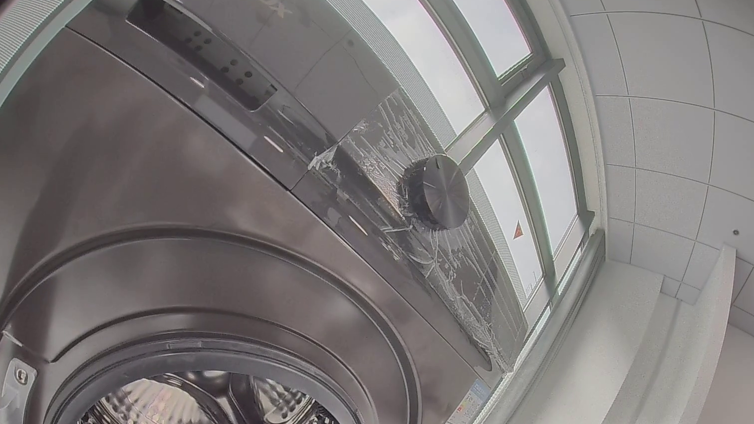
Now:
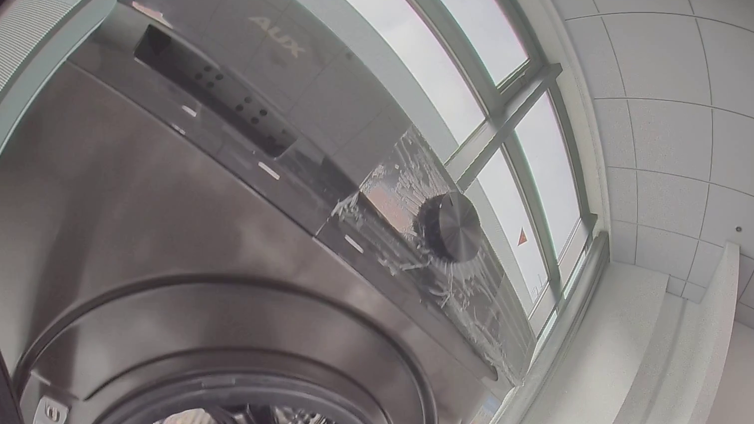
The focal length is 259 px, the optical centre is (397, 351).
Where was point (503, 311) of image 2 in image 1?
[494, 293]
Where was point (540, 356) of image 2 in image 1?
[532, 352]
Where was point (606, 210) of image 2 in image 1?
[603, 208]
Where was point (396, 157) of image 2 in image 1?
[380, 117]
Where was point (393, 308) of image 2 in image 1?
[374, 274]
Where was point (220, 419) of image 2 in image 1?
[203, 402]
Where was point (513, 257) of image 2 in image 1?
[508, 250]
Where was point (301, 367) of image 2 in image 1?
[273, 334]
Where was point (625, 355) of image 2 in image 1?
[617, 353]
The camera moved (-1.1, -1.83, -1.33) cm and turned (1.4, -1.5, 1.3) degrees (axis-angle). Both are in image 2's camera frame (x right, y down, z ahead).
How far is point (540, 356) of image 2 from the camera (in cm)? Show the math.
Same point in image 1: (532, 352)
Lens distortion: too large to triangulate
Depth ≈ 206.0 cm
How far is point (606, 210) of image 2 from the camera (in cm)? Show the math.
Same point in image 1: (603, 208)
Lens distortion: too large to triangulate
Depth ≈ 176.8 cm
